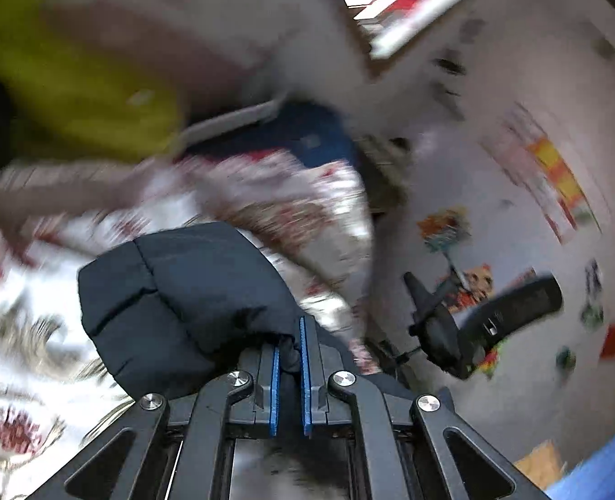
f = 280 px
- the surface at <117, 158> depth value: 0.290 m
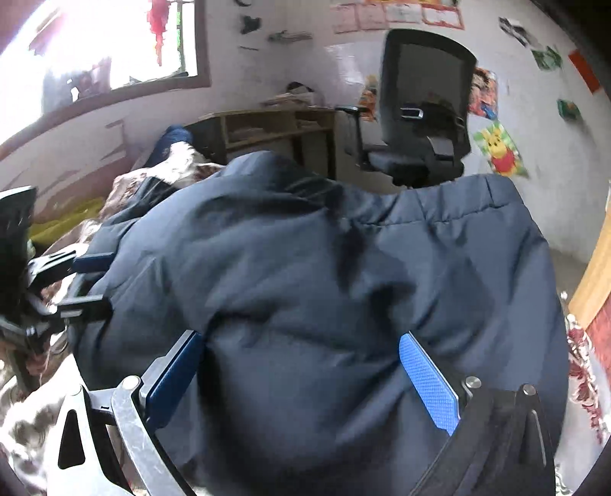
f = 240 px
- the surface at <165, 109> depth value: 0.787 m
